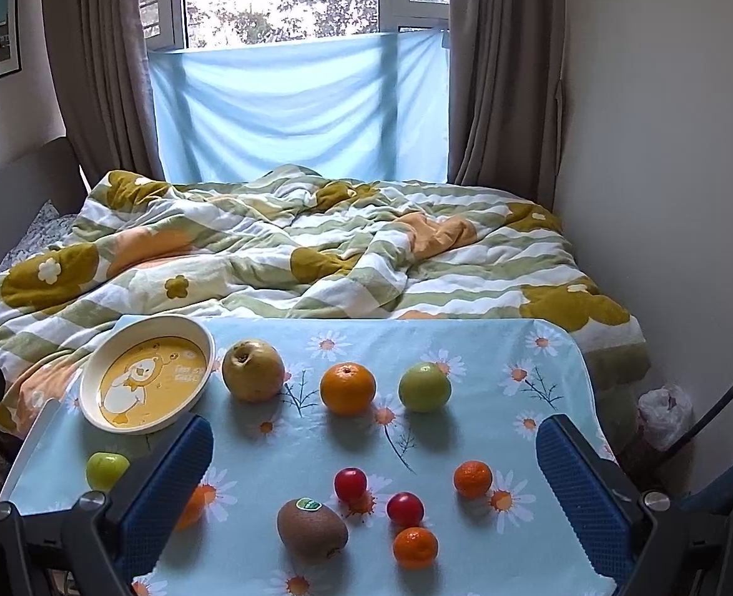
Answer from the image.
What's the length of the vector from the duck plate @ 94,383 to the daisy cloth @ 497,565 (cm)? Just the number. 51.3
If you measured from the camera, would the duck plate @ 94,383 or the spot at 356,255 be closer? duck plate @ 94,383
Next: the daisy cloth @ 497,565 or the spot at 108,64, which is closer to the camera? daisy cloth @ 497,565
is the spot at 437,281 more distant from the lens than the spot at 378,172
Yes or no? no
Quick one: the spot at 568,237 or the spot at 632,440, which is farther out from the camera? spot at 568,237
